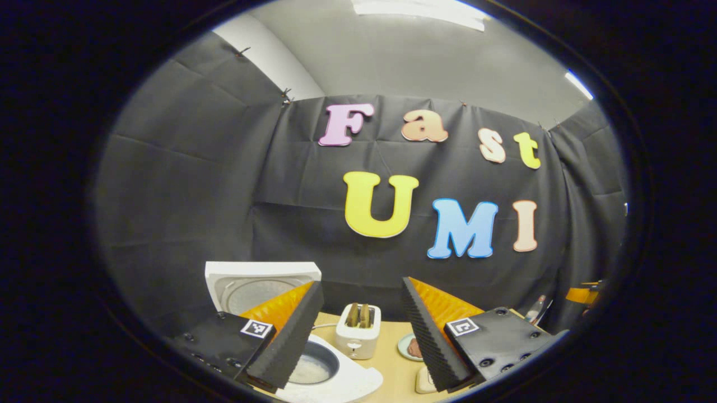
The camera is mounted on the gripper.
From the camera, how far is the surface at (213,212)?
A: 5.732 m
B: 0.625 m
C: 1.308 m
D: 2.739 m
Answer: B
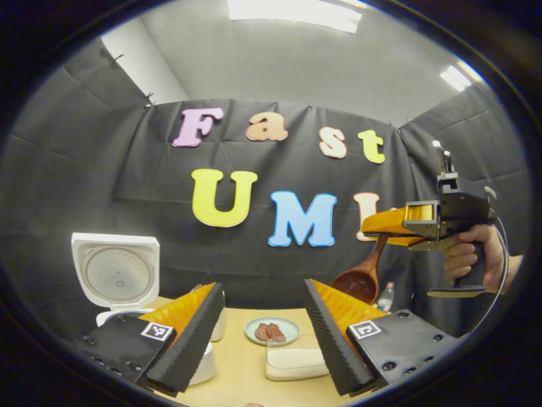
From the camera, how far is the cooker at (116,277)?
A: 0.301 m
B: 0.158 m
Answer: A
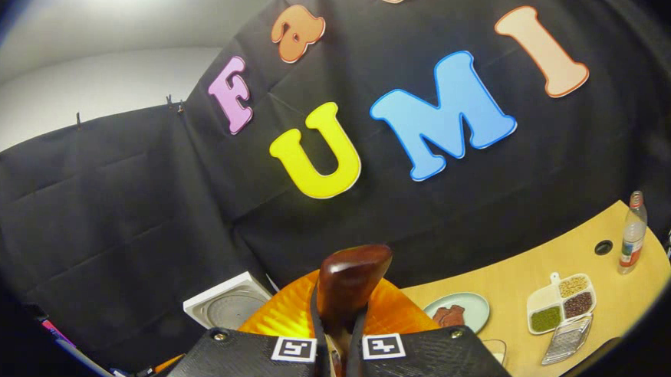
From the camera, how far is the wooden spoon at (345,283)?
A: 0.081 m
B: 0.124 m
Answer: A
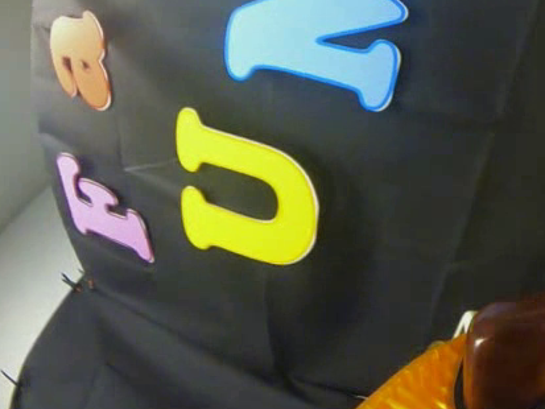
From the camera, how far is the surface at (298,173)?
A: 0.467 m
B: 0.296 m
C: 0.736 m
D: 1.159 m
Answer: C
